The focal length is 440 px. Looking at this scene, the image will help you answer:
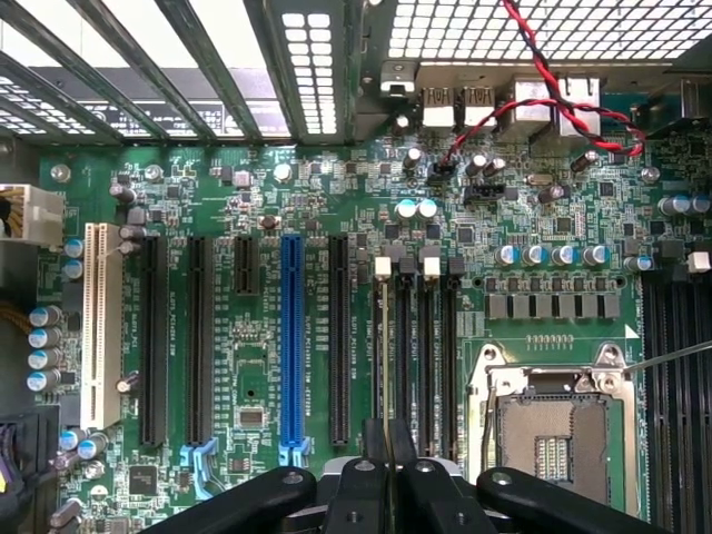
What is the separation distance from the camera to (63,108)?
16.2 cm

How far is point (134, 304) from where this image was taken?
19.7 centimetres

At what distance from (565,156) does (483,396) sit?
118 mm

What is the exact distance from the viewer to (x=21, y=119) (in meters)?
0.171

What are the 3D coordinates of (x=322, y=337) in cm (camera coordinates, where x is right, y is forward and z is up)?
(-1.5, 19.9, -3.0)

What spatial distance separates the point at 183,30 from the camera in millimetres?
114

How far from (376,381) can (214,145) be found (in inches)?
5.17

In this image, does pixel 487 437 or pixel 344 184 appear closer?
pixel 487 437

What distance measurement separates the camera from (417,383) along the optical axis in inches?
7.81

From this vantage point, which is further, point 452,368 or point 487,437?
point 452,368

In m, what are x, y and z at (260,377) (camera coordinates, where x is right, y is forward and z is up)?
(-0.042, 0.197, -0.048)

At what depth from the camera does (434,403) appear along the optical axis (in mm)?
198

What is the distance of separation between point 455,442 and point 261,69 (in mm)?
195

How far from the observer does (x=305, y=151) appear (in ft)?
0.665

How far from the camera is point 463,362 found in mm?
200

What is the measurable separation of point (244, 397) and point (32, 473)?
0.291ft

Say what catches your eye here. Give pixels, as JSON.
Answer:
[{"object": "thin green ram stick", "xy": [385, 367]}]
